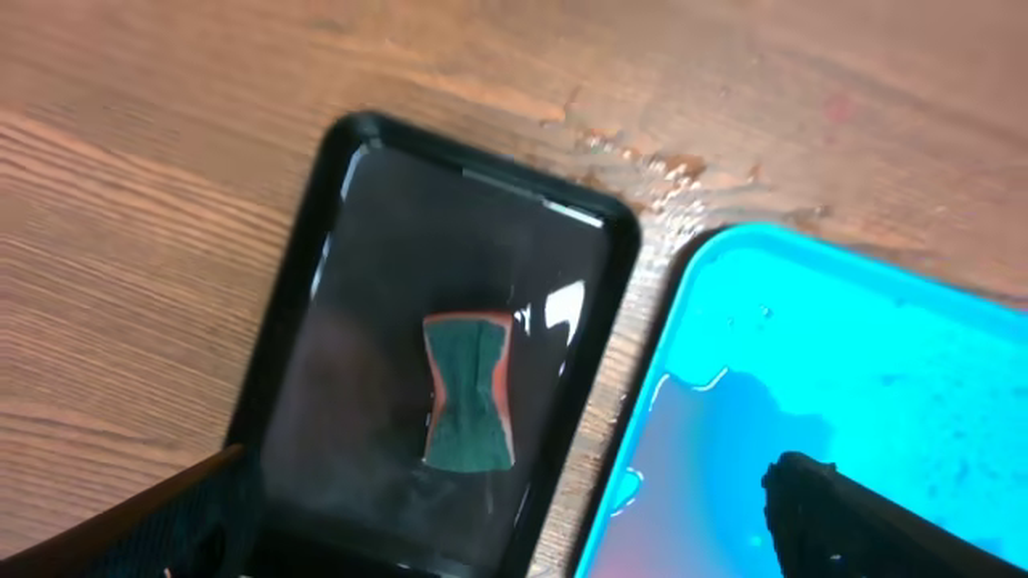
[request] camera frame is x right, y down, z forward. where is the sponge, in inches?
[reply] [-1.1, 3.5, 11.9]
